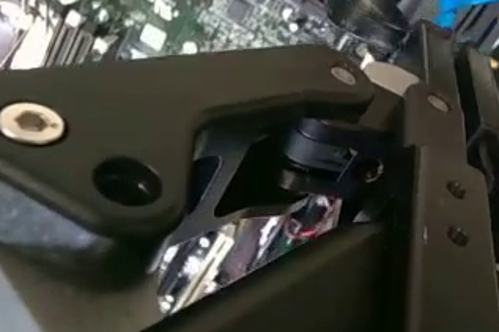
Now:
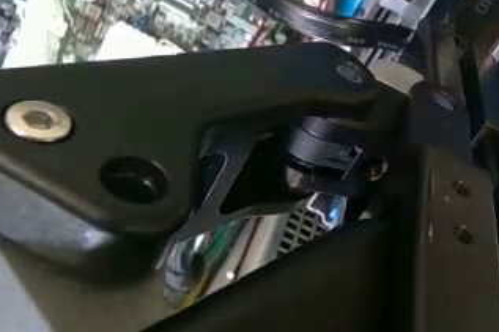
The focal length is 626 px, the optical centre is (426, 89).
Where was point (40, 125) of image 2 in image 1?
on the gripper
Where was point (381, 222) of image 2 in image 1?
on the gripper
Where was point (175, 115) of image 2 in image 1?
on the gripper
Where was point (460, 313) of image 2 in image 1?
on the gripper
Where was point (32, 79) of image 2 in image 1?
on the gripper
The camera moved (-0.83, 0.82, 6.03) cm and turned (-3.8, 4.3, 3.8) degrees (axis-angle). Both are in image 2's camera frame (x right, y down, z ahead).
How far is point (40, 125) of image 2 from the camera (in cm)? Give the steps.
In image 1: it moves with the camera, so can't triangulate
Estimated depth ≈ 7.0 cm
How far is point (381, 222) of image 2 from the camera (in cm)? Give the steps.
In image 1: it moves with the camera, so can't triangulate
Estimated depth ≈ 9.3 cm
